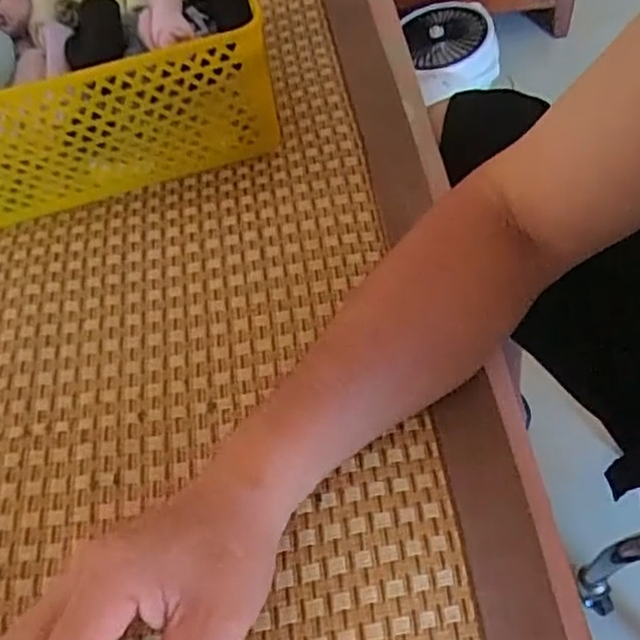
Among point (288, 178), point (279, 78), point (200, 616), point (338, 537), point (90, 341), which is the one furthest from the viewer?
point (279, 78)

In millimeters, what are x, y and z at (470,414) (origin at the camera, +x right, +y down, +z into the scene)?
(96, 60, 406)

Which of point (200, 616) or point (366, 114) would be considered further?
point (366, 114)

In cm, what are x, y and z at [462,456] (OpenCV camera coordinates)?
(8.8, 8.3, 39.3)

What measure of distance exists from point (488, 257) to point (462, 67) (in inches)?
33.49

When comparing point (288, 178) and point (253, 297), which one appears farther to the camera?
point (288, 178)

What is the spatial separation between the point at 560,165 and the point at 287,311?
20.5 centimetres

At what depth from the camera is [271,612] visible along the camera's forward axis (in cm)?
35.2

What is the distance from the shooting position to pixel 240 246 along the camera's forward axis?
480 mm

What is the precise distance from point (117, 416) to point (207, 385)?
0.058 m

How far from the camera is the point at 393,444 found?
1.312 ft

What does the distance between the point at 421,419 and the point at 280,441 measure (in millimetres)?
100

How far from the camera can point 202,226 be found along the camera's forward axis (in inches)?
19.41

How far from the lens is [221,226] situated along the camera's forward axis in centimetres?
49.2

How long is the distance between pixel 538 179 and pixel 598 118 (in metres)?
0.048

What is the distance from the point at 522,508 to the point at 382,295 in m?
0.153

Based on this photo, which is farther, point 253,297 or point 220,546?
point 253,297

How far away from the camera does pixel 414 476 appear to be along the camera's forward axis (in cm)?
38.8

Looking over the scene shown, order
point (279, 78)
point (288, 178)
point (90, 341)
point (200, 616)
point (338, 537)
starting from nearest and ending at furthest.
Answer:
point (200, 616) → point (338, 537) → point (90, 341) → point (288, 178) → point (279, 78)

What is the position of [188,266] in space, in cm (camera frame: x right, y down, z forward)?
(-9.5, -3.9, 47.9)

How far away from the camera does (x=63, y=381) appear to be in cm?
44.1

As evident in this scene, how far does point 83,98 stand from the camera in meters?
0.444

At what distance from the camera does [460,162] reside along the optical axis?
61.8cm
